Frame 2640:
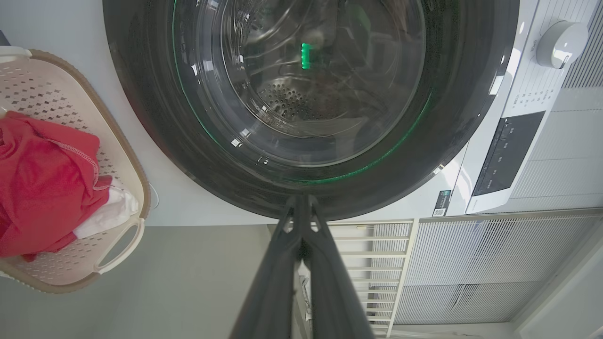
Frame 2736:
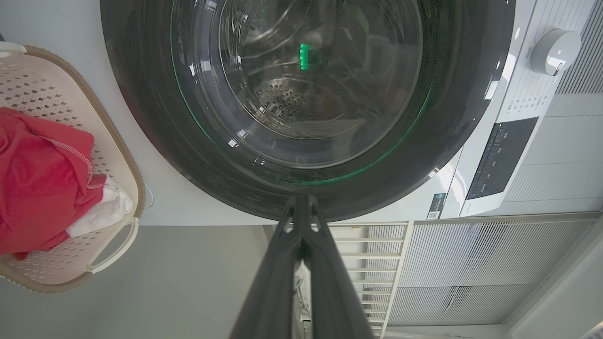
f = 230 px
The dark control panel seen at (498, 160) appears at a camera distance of 0.383 meters.
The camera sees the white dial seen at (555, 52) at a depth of 0.279 meters.
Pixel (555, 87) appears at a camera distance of 0.315 meters.
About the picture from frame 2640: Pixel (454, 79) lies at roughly 0.284 meters from the camera.
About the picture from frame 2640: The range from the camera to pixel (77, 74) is 0.322 meters.
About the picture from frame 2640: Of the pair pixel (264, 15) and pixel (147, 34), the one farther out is pixel (264, 15).
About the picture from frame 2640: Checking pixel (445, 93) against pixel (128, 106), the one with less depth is pixel (445, 93).
